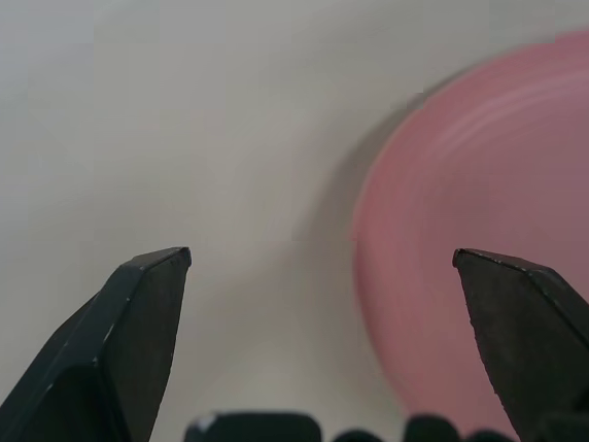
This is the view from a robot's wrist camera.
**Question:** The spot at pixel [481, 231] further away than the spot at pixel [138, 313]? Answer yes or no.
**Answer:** yes

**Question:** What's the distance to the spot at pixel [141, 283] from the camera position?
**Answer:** 7.3cm

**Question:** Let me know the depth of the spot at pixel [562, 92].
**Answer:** 17.5cm

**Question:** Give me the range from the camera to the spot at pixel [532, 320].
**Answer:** 7.4cm

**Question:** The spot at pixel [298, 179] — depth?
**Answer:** 19.6cm

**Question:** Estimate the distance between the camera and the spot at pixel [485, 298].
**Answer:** 9.1cm

